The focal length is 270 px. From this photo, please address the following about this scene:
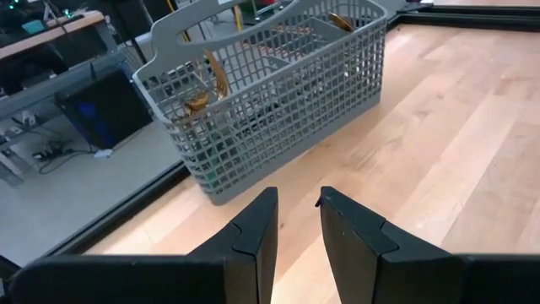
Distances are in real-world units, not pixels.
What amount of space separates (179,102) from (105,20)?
2.24m

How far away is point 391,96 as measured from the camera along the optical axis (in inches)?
17.28

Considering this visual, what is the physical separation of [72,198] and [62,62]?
1.02m

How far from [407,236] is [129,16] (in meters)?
2.96

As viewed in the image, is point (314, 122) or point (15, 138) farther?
point (15, 138)

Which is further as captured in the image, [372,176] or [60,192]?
[60,192]

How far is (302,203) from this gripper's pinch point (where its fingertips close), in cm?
21.6

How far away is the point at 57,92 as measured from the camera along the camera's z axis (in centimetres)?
189.9

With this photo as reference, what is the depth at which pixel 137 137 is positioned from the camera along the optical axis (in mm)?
2140

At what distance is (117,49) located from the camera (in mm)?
2150

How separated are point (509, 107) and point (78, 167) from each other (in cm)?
239.0

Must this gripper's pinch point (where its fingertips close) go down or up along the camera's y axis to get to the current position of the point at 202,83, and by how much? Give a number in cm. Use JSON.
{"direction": "up", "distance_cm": 10.3}

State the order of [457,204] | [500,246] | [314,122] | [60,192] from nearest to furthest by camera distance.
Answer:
[500,246] → [457,204] → [314,122] → [60,192]

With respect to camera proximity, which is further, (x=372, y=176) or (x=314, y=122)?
(x=314, y=122)

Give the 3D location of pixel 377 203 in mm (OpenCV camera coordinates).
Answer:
(115, 53, 299)

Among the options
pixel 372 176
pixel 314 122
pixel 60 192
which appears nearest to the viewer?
pixel 372 176

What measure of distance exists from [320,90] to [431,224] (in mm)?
200

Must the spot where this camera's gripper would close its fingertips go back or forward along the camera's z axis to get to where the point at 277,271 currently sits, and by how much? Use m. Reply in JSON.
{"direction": "forward", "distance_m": 0.155}

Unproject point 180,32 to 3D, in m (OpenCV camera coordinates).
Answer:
(-0.102, -0.137, 0.304)

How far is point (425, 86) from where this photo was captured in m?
0.44

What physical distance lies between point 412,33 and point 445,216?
0.48m

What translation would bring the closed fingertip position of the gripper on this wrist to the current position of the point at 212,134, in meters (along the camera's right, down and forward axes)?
(-0.075, -0.041, 0.185)

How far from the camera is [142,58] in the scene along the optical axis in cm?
256.4

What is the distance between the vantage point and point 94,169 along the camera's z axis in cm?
193.3

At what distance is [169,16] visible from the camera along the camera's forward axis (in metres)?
0.29

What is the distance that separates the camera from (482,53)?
0.48 meters

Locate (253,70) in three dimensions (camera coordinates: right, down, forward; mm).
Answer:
(-26, -119, 385)
